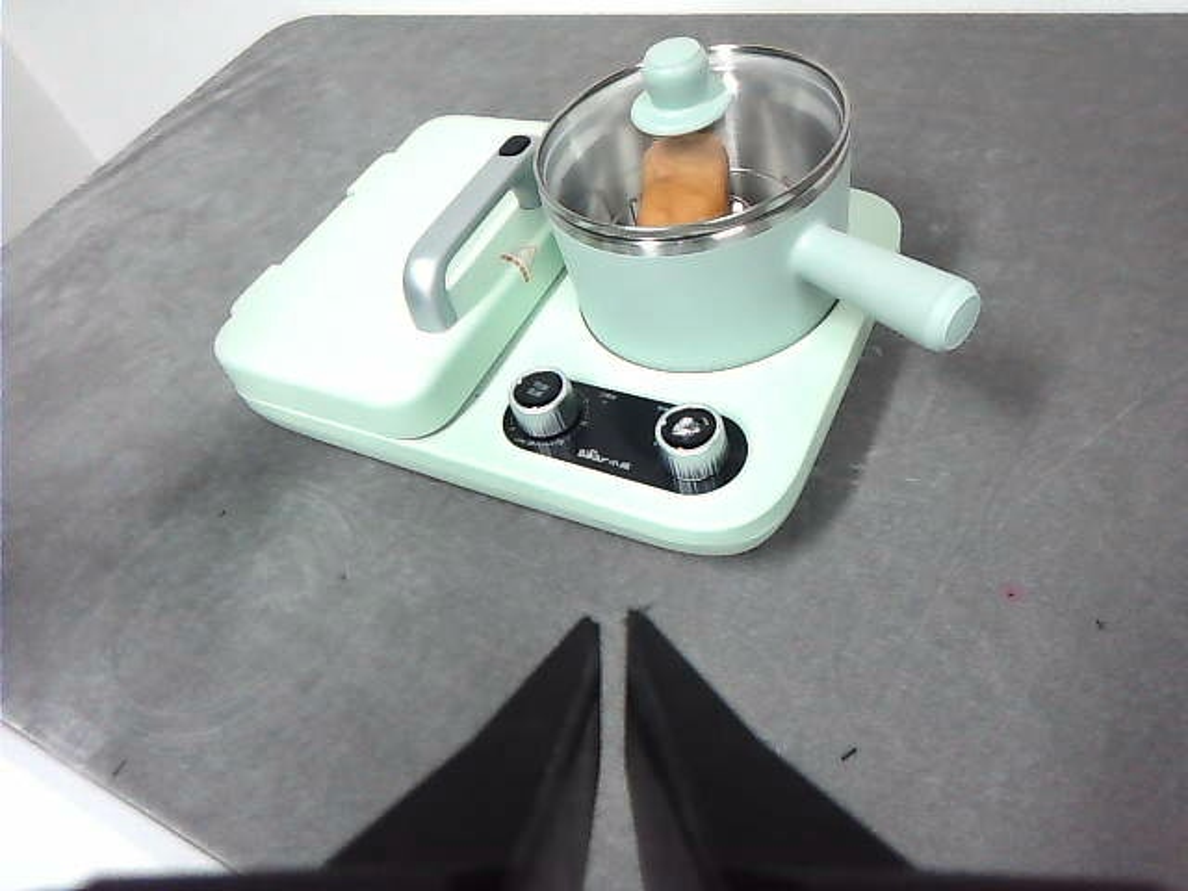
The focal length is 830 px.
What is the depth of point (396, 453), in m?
0.472
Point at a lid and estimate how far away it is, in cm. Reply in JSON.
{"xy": [782, 125], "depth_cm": 43.4}
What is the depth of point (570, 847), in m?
0.094
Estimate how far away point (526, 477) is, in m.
0.424
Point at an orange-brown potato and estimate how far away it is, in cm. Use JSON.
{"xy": [687, 167], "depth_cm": 41.1}
